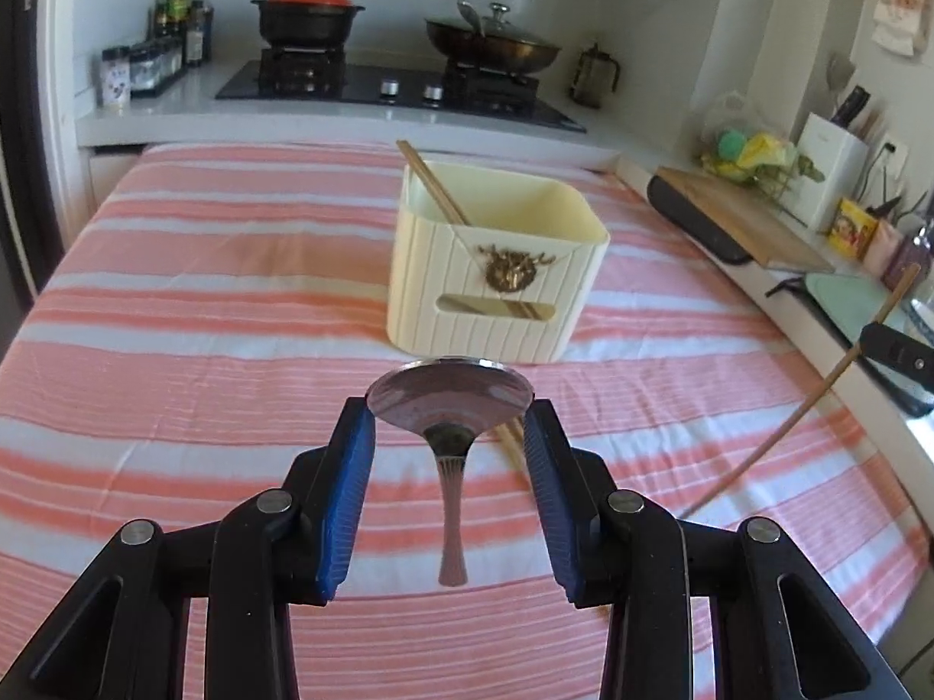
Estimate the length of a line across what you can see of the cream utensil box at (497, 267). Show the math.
Real size ≈ 15.6 cm
Edge pixels: (393, 254), (593, 280)
Apparent size = √((593 − 393)² + (280 − 254)²) = 202 px
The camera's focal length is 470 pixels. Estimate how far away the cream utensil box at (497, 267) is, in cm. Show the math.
Depth = focal length × real size / apparent size = 470 × 15.6 / 202 = 36.3 cm
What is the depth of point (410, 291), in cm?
35.8
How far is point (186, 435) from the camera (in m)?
0.28
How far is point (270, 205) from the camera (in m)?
0.55
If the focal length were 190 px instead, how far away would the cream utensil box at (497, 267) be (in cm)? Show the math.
Depth = focal length × real size / apparent size = 190 × 15.6 / 202 = 14.7 cm
